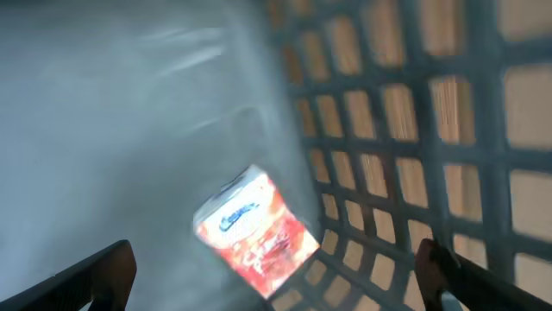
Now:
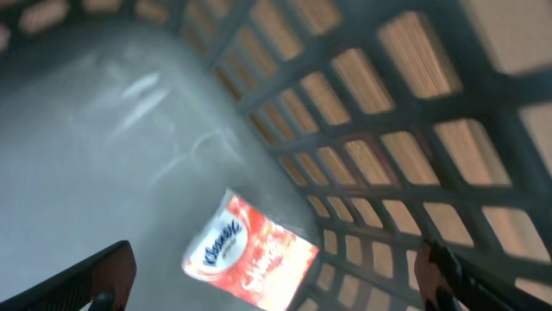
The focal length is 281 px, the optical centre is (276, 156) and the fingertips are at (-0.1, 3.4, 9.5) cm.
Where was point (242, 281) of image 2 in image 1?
[245, 256]
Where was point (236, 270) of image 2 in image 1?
[243, 245]
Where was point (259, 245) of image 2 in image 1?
[271, 227]
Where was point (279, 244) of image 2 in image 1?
[288, 231]
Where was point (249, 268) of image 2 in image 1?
[256, 246]
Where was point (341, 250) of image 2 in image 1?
[339, 253]
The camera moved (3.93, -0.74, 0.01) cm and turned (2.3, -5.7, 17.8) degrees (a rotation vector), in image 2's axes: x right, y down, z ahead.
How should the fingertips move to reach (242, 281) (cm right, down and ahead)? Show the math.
Same point in image 1: (245, 256)
Lens distortion: small
Corrected for the turn = (245, 256) rotated by (-2.3, 5.7, -17.8) degrees = (307, 269)
Parallax in x = 307 − 242 = 65 px
Pixels from centre = 307 − 276 = 31 px
Depth = (focal length × move right − pixels from centre × move ahead) / parallax = (281 × 3.93 − 31 × 0.01) / 65 = (1104.33 − 0.31) / 65 = 1104.02 / 65 = 17.0 cm
Right of the camera = (x − centre x) × depth / focal length = (242 − 276) × 17.0 / 281 = -2.1 cm
Down from the camera = (y − centre y) × depth / focal length = (281 − 156) × 17.0 / 281 = 7.6 cm
Offset = (right, down, depth) − fingertips = (-2.1, 7.6, 17.0) − (-0.1, 3.4, 9.5) = (-2.0, 4.2, 7.5) cm
Is that point where the fingertips would close? no
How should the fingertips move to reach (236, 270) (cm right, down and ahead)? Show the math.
Same point in image 1: (243, 245)
Lens distortion: small
Corrected for the turn = (243, 245) rotated by (-2.3, 5.7, -17.8) degrees = (301, 259)
Parallax in x = 301 − 236 = 65 px
Pixels from centre = 301 − 276 = 25 px
Depth = (focal length × move right − pixels from centre × move ahead) / parallax = (281 × 3.93 − 25 × 0.01) / 65 = (1104.33 − 0.25) / 65 = 1104.08 / 65 = 17.0 cm
Right of the camera = (x − centre x) × depth / focal length = (236 − 276) × 17.0 / 281 = -2.4 cm
Down from the camera = (y − centre y) × depth / focal length = (270 − 156) × 17.0 / 281 = 6.9 cm
Offset = (right, down, depth) − fingertips = (-2.4, 6.9, 17.0) − (-0.1, 3.4, 9.5) = (-2.3, 3.5, 7.5) cm
Is that point where the fingertips would close? no
